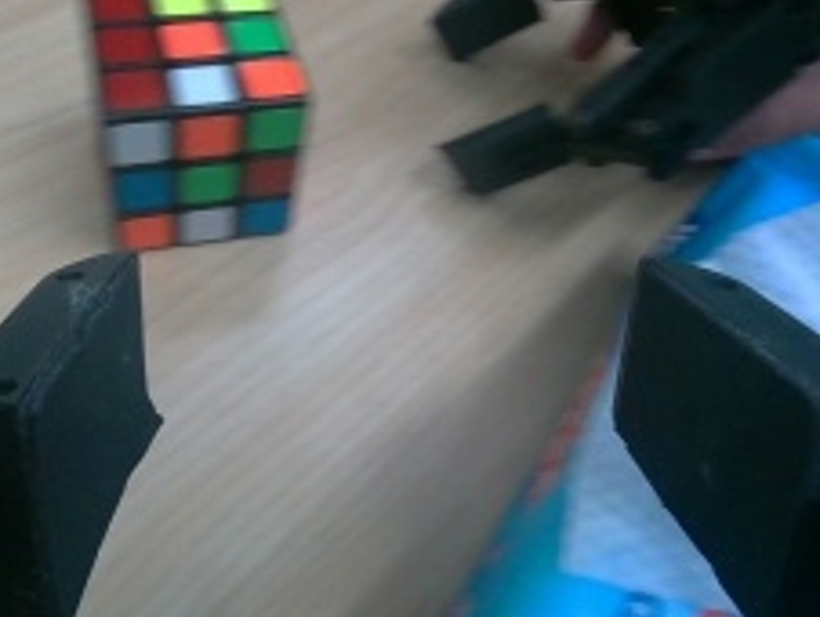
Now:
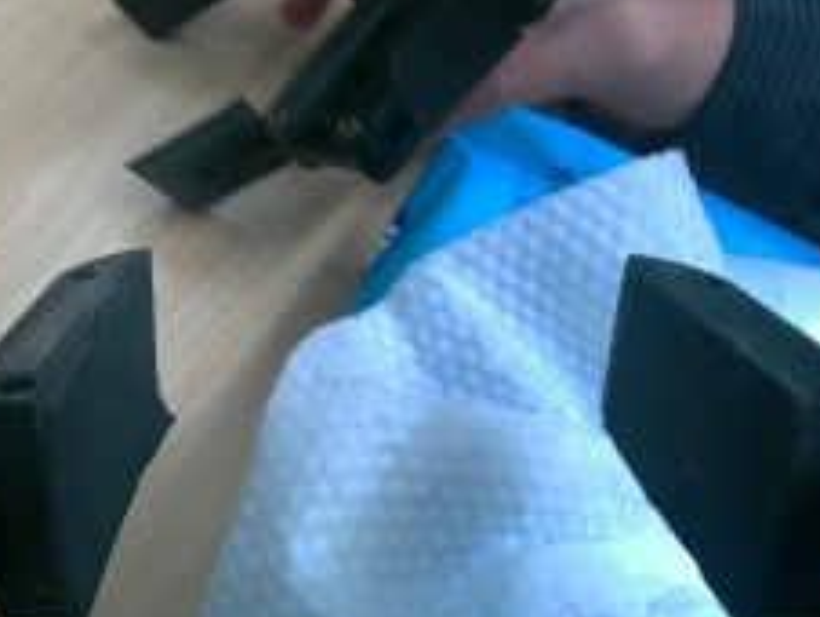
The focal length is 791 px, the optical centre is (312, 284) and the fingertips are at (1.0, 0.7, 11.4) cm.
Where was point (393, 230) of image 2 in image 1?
[690, 227]
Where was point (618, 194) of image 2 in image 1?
out of view
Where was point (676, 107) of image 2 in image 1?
out of view
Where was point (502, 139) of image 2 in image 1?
[800, 157]
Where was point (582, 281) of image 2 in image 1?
out of view
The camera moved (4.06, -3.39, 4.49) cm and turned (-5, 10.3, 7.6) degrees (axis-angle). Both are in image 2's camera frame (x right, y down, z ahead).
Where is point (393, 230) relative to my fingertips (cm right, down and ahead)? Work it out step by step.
In image 1: (690, 227)
Lens distortion: small
Without the rotation = (690, 227) rotated by (5, -10.3, -7.6) degrees = (517, 125)
Parallax in x = 517 - 393 = 124 px
Pixels from centre = 517 - 312 = 205 px
Depth = (focal length * move right - pixels from centre * move ahead) / parallax = (791 * 4.06 - 205 * 4.49) / 124 = (3211.46 - 920.45) / 124 = 2291.01 / 124 = 18.5 cm
Right of the camera = (x - centre x) * depth / focal length = (393 - 312) * 18.5 / 791 = 1.9 cm
Down from the camera = (y - centre y) * depth / focal length = (230 - 284) * 18.5 / 791 = -1.3 cm
From the fingertips = (right, down, depth) - fingertips = (1.9, -1.3, 18.5) - (1.0, 0.7, 11.4) = (0.9, -2.0, 7.1) cm
Between the fingers? no
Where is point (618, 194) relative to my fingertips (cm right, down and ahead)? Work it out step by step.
In image 1: out of view, so can't triangulate
Depth by eye ≈ 13.0 cm
Right of the camera = (x - centre x) * depth / focal length = (618 - 312) * 13.0 / 791 = 5.0 cm
Down from the camera = (y - centre y) * depth / focal length = (194 - 284) * 13.0 / 791 = -1.5 cm
From the fingertips = (right, down, depth) - fingertips = (5.0, -1.5, 13.0) - (1.0, 0.7, 11.4) = (4.0, -2.2, 1.6) cm
Between the fingers? no
